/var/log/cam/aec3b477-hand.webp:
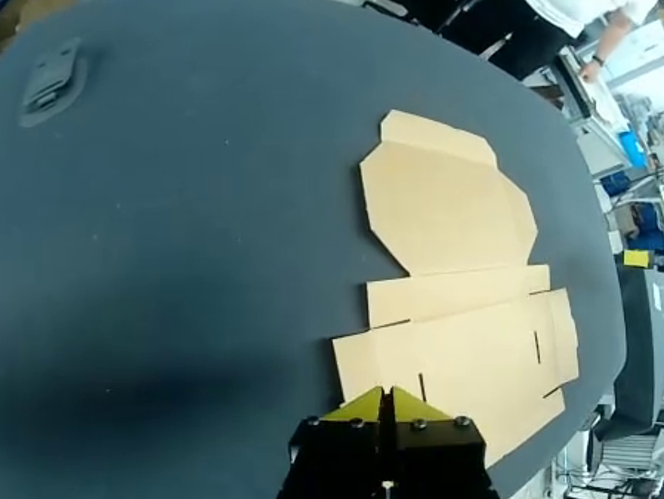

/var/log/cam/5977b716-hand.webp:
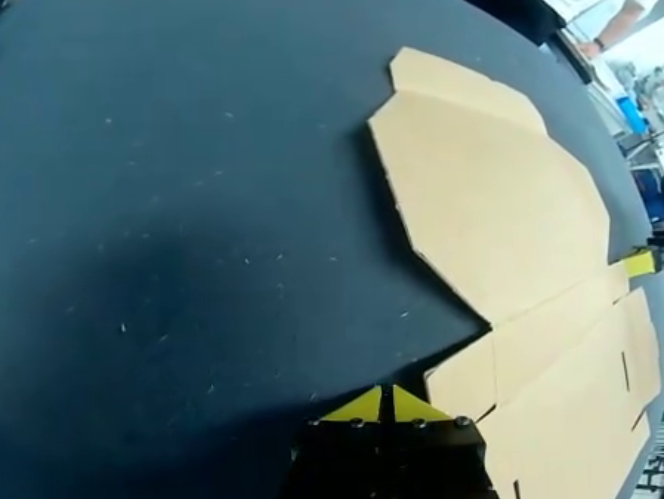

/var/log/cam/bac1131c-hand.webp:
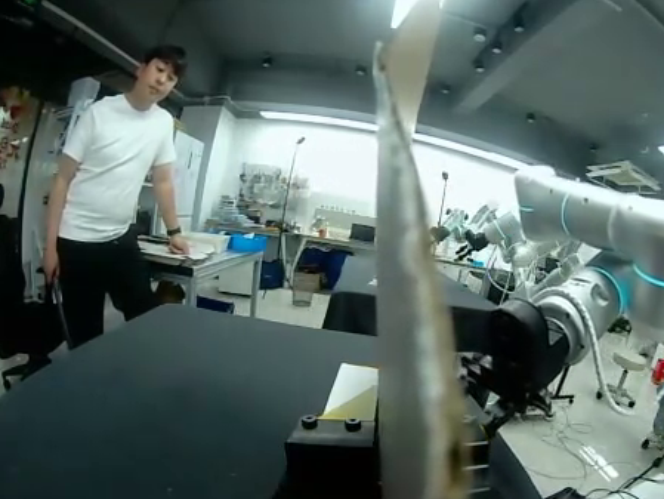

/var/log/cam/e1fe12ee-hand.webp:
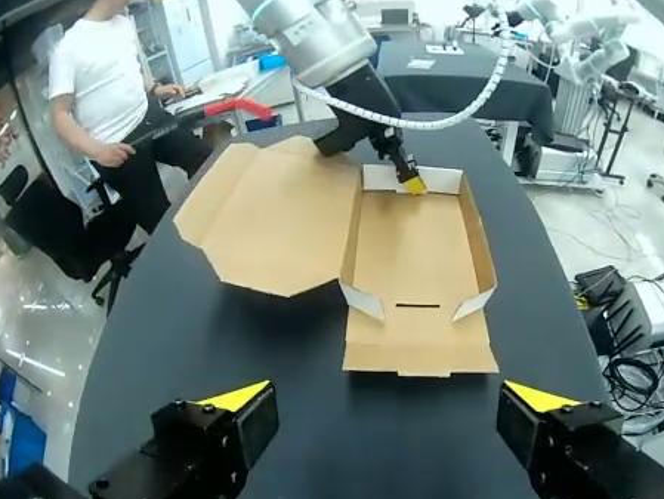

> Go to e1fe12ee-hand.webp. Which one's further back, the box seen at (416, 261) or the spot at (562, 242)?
The spot at (562, 242).
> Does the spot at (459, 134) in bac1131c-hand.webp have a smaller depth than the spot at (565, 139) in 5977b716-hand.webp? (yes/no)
No.
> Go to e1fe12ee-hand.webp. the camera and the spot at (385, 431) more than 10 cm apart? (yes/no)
Yes.
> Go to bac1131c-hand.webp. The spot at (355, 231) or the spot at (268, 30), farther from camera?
The spot at (355, 231).
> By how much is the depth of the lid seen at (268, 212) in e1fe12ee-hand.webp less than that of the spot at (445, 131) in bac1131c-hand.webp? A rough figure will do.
376 cm.
